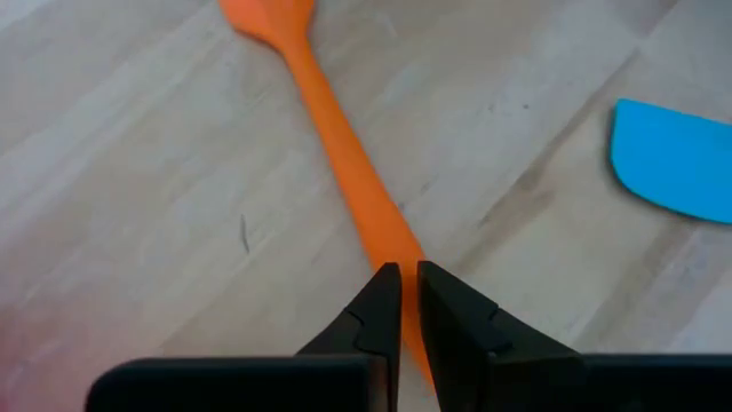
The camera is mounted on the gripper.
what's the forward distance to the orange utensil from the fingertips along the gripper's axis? 6.3 centimeters.
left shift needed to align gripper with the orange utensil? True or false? True.
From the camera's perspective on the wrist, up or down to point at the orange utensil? Up.
